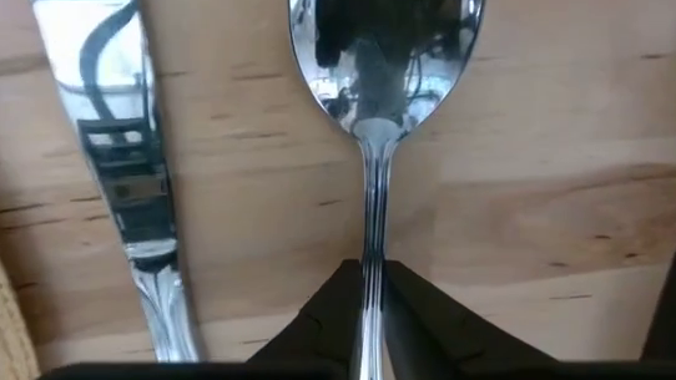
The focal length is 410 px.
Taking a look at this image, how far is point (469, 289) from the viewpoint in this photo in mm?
128

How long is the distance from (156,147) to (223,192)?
2.0 cm

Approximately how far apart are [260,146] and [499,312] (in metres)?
0.095

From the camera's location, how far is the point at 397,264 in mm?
99

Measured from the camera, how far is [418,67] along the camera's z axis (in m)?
0.087

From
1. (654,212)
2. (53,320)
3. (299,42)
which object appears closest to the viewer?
(299,42)

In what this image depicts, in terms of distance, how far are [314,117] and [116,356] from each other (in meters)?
0.090

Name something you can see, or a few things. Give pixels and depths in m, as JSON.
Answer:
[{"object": "knife", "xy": [117, 141], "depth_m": 0.087}, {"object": "spoon", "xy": [386, 41], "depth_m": 0.084}]

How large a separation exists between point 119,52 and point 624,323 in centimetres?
17.9

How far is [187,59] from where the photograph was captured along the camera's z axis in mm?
90

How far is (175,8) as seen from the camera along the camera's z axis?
8.6cm

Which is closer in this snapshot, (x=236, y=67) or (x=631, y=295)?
(x=236, y=67)

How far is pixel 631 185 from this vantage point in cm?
12.4

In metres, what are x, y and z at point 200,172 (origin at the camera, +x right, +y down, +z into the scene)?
(-0.034, -0.004, 0.100)

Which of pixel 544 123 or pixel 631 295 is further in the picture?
pixel 631 295

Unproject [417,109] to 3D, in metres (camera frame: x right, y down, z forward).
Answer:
(0.017, -0.018, 0.090)

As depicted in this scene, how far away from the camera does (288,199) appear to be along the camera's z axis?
107 mm

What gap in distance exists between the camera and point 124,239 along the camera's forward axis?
0.313 feet
